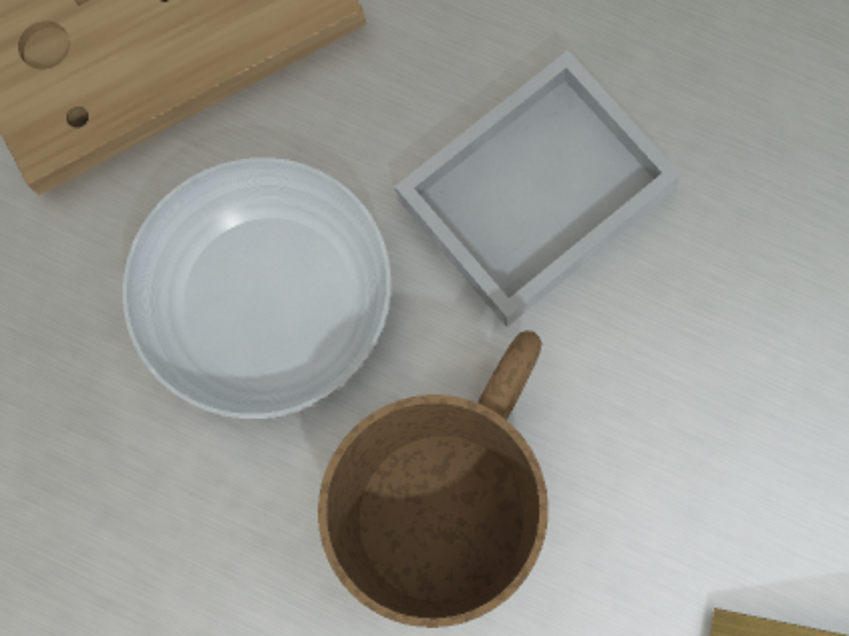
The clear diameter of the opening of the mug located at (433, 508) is 7.0 centimeters.
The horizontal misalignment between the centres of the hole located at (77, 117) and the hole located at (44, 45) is 3.4 centimeters.
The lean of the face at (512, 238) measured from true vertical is 90°.
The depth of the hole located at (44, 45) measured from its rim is 0.6 centimeters.
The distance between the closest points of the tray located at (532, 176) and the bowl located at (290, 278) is 1.5 centimeters.
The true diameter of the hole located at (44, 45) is 2.1 centimeters.
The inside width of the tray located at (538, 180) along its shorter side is 5.7 centimeters.
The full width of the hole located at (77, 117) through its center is 0.9 centimeters.
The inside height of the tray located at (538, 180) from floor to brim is 1.3 centimeters.
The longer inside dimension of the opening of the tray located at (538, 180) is 7.7 centimeters.
